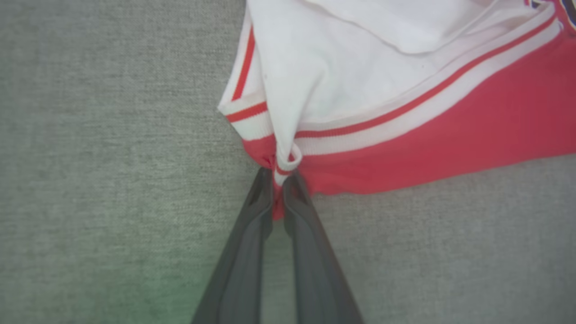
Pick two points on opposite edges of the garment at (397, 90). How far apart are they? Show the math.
True span ~ 7.5 cm
Edge pixels: (397, 32), (397, 188)
Span in pixels = 188 - 32 = 156 px
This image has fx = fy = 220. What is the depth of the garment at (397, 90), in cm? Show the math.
Distance from the camera = focal length * true span / span in pixels = 220 * 7.5 / 156 = 10.6 cm
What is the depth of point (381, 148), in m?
0.101
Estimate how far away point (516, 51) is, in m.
0.112
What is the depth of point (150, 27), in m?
0.099
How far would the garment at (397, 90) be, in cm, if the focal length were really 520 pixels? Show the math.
Distance from the camera = focal length * true span / span in pixels = 520 * 7.5 / 156 = 25.0 cm
